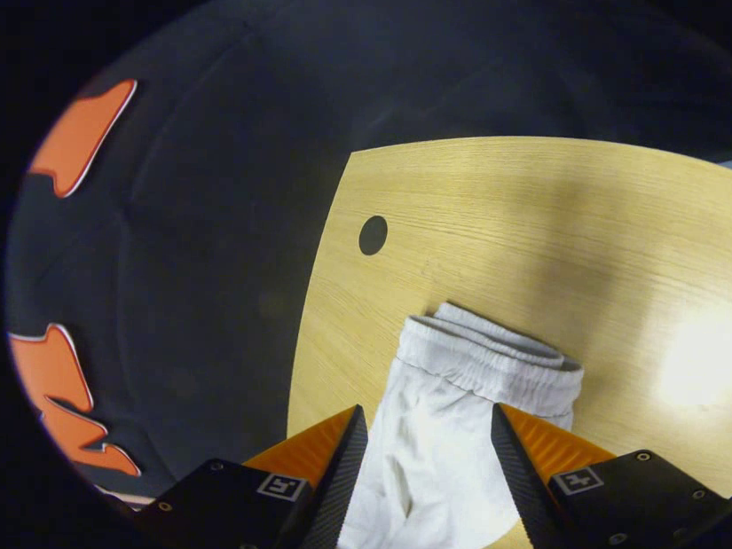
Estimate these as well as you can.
the depth at the table @ (x=649, y=230)?
Options: 0.080 m | 0.120 m | 0.181 m | 0.053 m
0.120 m
What is the direct line distance between the table @ (x=649, y=230) and the spot at (x=388, y=403)?
Options: 0.306 m | 1.077 m | 0.574 m
0.306 m
What depth does the camera see the spot at (x=542, y=269) at?
Options: 0.100 m | 0.185 m | 0.054 m
0.185 m
How far does the camera sit from the spot at (x=334, y=97)?
Options: 0.176 m | 0.365 m
0.365 m
From this vantage point, how far off is the spot at (x=619, y=129)?
Options: 0.700 m | 0.401 m
0.401 m
Would you say the spot at (x=529, y=367) is behind the spot at (x=473, y=294), depth-wise, from the camera's view?
Options: Yes | No
No
How far is the spot at (x=386, y=491) from me, looking through this camera?
Options: 0.482 m | 0.257 m | 0.137 m
0.257 m
